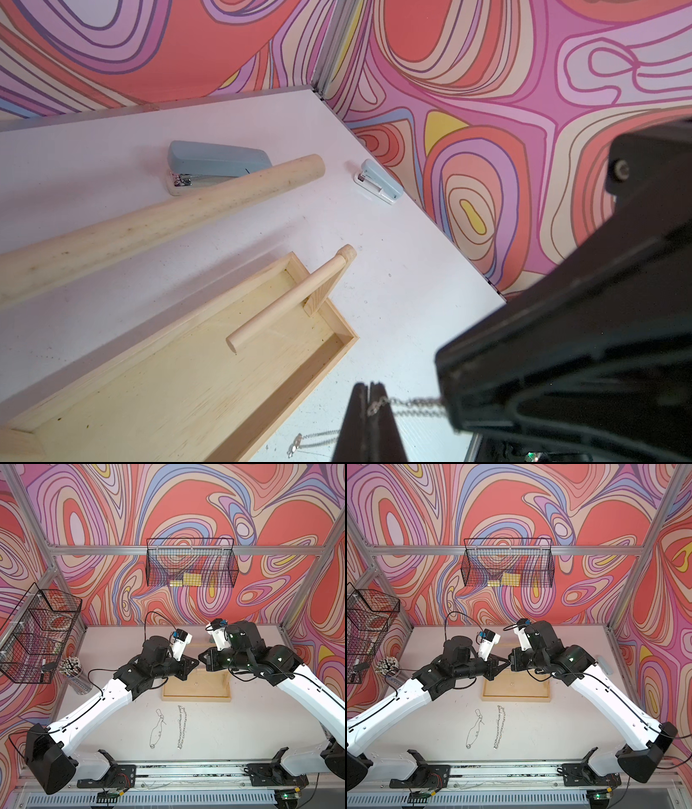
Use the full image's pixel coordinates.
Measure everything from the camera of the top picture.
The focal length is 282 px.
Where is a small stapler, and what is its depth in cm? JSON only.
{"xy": [378, 181], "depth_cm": 59.3}
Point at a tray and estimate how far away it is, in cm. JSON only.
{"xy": [178, 407], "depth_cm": 29.1}
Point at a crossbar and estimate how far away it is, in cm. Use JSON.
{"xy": [135, 230], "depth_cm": 13.1}
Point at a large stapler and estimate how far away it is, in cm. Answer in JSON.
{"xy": [213, 164], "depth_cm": 40.1}
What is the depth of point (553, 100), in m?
0.498
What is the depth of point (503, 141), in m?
0.571
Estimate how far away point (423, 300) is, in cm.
52.7
